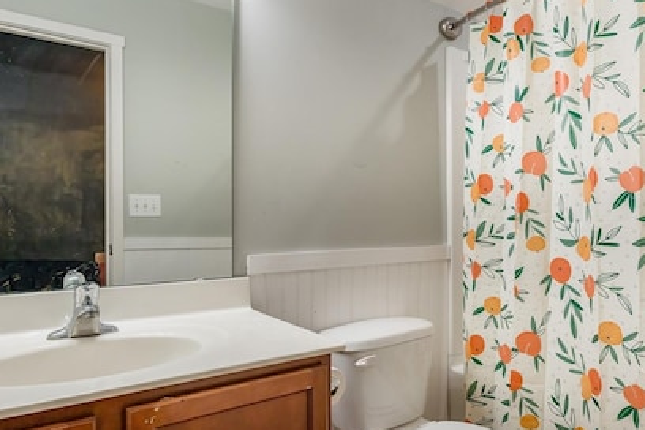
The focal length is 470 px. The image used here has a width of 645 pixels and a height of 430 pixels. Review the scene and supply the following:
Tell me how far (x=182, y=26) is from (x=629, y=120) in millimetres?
1360

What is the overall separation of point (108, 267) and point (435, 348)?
4.31 feet

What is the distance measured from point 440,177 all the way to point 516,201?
46 centimetres

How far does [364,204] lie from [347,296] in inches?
14.0

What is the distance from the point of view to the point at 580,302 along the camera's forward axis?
1427 mm

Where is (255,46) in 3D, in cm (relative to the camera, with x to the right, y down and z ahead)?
(-21, -56, 159)

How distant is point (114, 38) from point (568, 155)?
4.64ft

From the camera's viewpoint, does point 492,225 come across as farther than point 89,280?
Yes

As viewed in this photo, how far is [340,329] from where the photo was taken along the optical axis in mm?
1643

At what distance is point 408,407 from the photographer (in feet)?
5.23

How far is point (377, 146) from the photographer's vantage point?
6.06 ft

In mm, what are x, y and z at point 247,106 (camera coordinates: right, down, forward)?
(-237, -356, 1577)

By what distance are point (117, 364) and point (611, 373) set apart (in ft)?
4.50

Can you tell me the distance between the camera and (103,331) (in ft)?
4.03

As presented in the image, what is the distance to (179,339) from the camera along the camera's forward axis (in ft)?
3.97

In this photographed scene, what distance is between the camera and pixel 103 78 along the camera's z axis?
53.9 inches

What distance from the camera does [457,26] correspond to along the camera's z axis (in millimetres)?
1991

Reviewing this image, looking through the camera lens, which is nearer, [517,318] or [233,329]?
[233,329]

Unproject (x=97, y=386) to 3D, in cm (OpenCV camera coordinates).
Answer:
(-39, 30, 88)

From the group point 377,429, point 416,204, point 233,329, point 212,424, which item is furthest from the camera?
point 416,204

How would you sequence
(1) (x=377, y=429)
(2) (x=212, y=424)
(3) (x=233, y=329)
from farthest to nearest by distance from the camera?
1. (1) (x=377, y=429)
2. (3) (x=233, y=329)
3. (2) (x=212, y=424)

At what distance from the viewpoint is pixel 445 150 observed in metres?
2.04

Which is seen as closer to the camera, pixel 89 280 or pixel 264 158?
pixel 89 280
